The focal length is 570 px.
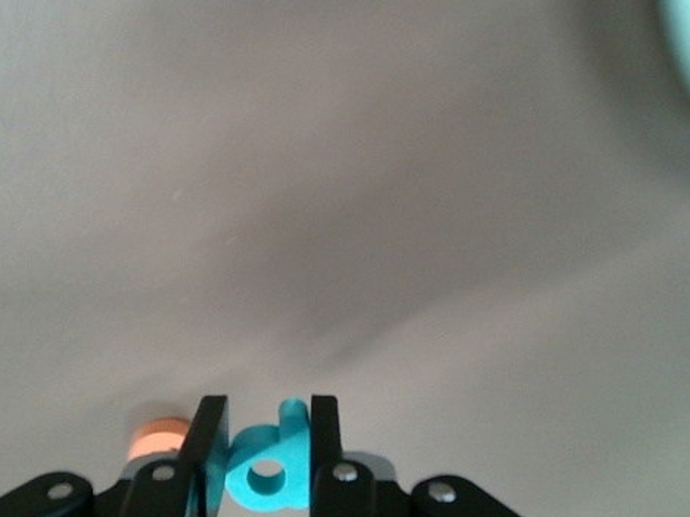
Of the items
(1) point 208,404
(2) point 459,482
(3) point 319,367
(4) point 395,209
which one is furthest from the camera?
(3) point 319,367

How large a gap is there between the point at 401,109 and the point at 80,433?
0.169 meters

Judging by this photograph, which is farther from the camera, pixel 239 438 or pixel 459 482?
pixel 239 438

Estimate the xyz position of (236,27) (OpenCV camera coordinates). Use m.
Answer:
(-0.032, -0.068, 0.163)

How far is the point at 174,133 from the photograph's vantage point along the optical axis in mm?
173

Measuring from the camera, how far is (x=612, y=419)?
26.7 cm

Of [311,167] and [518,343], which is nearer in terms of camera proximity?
[311,167]

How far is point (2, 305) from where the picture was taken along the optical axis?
18.6 cm

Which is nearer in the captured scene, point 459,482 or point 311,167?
point 459,482

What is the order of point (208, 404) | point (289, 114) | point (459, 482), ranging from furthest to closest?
point (289, 114) → point (208, 404) → point (459, 482)

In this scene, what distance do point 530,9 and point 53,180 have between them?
15.9 cm

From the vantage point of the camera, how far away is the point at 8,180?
169 mm

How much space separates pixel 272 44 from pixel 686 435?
0.260 meters

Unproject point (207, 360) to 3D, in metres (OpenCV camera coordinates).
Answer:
(-0.051, 0.038, 0.211)

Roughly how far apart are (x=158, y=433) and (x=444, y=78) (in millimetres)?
163

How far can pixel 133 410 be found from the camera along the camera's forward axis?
0.704 ft

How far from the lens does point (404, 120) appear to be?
18.6cm

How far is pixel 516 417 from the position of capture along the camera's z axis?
25.5cm

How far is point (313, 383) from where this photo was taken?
0.739 feet

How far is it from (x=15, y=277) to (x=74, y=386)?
0.156ft

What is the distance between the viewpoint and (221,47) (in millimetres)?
165

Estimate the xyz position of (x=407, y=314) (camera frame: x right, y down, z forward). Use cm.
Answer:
(2.3, 2.1, 22.0)

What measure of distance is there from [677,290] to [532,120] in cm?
10.4
